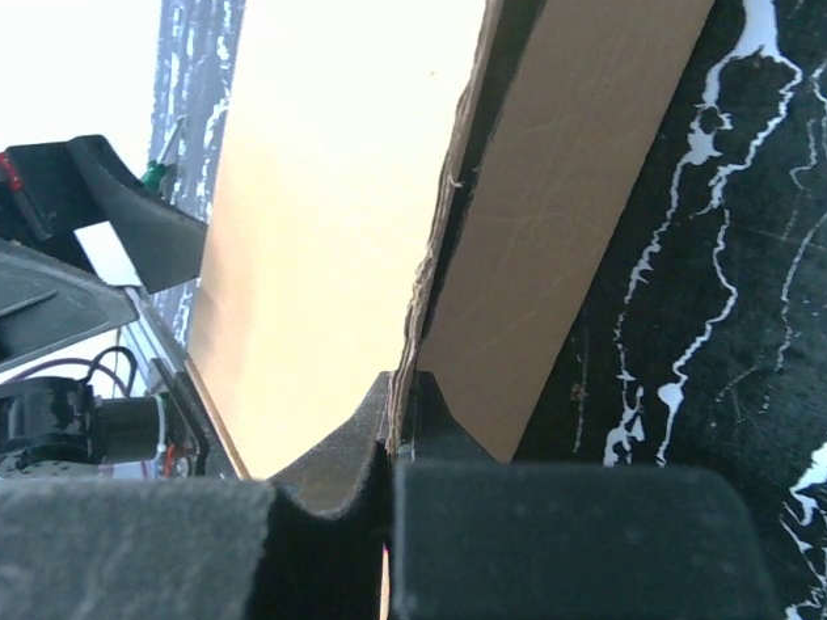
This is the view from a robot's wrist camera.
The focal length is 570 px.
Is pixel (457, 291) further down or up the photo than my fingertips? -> up
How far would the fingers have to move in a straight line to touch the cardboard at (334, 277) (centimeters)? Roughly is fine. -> 6 centimeters
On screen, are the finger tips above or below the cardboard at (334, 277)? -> below
